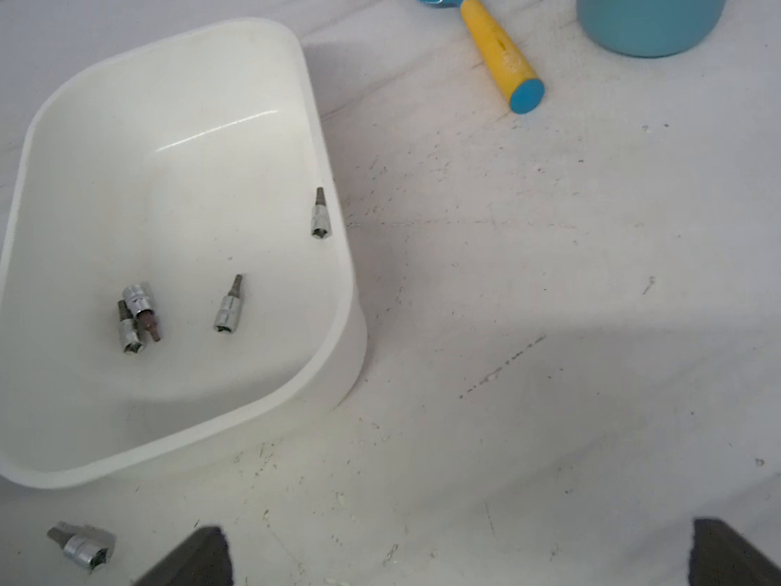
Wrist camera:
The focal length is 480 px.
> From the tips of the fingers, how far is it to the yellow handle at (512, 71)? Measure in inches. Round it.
The yellow handle at (512, 71) is 11 in away.
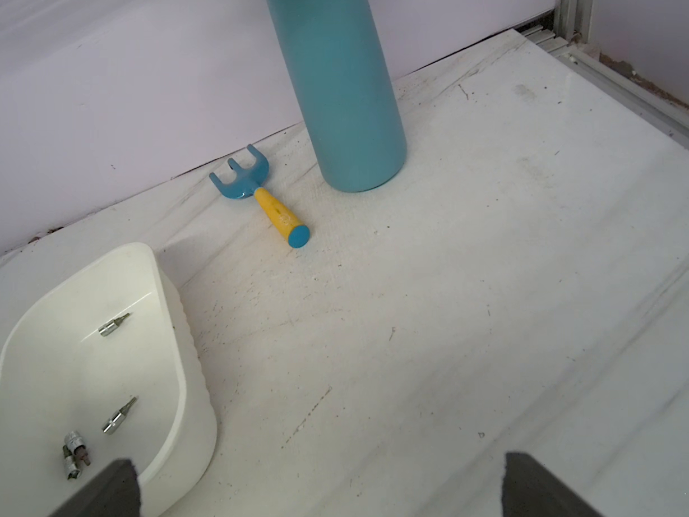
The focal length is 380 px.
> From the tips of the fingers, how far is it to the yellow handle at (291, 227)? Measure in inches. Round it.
The yellow handle at (291, 227) is 12 in away.
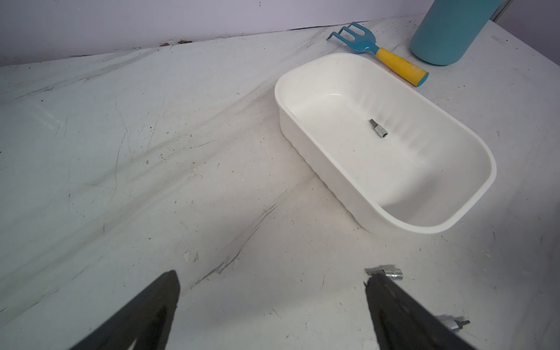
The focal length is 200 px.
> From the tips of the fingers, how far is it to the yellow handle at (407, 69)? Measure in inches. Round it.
The yellow handle at (407, 69) is 17 in away.
